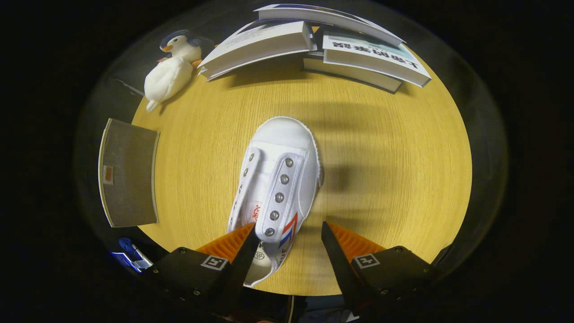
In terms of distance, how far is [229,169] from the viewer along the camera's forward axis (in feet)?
0.678

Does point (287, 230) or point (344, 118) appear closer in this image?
point (287, 230)

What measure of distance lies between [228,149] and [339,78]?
0.721ft

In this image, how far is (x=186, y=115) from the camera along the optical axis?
0.781 ft

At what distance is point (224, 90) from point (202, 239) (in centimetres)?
32.9

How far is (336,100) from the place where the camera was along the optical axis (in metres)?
0.186

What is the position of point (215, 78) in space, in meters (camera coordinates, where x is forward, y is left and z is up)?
(0.234, 0.166, 0.223)

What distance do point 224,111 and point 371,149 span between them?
9.45 inches

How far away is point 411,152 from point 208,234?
0.366 metres

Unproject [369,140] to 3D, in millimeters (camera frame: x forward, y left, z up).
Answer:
(175, -105, 42)

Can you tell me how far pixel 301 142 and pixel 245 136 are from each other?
0.098m

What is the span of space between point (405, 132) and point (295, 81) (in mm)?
194

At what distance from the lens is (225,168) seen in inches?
8.19

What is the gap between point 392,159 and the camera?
167 mm

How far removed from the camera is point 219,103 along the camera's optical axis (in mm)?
222

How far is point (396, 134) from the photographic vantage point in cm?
16.8

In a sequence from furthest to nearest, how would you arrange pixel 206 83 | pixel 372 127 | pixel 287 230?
1. pixel 206 83
2. pixel 372 127
3. pixel 287 230

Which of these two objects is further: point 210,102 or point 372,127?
point 210,102

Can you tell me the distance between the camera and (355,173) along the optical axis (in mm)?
176

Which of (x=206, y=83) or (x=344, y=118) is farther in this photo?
(x=206, y=83)

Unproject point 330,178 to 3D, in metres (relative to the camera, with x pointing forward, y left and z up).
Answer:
(0.181, -0.049, -0.016)

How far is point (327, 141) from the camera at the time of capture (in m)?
0.185

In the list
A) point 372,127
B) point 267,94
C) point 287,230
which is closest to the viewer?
point 287,230
